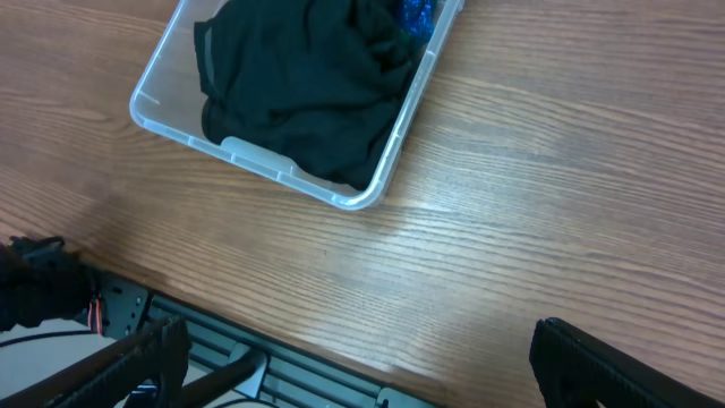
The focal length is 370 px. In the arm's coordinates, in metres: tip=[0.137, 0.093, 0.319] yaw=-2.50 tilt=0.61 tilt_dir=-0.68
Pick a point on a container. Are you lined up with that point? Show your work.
Container: pixel (167, 98)
Going straight down, the gripper lands at: (408, 279)
Offset right in the picture ≈ -0.255 m
Offset up in the picture ≈ 0.192 m
Picture right, in the arm's axes = (cos(yaw), sin(yaw)) = (cos(-2.50), sin(-2.50)) = (-0.801, -0.598)
Picture up, in the arm's axes = (-sin(yaw), cos(yaw)) = (0.598, -0.801)
Move = offset right × picture right + offset up × picture up = -0.255 × (-0.801, -0.598) + 0.192 × (0.598, -0.801) = (0.319, -0.001) m
Target = tip + move = (0.137, 0.093) + (0.319, -0.001) = (0.456, 0.092) m
Length of the move = √(0.319² + (-0.001)²) = 0.319 m
Lined up (within 0.02 m)? 0.319 ≥ 0.02, so no
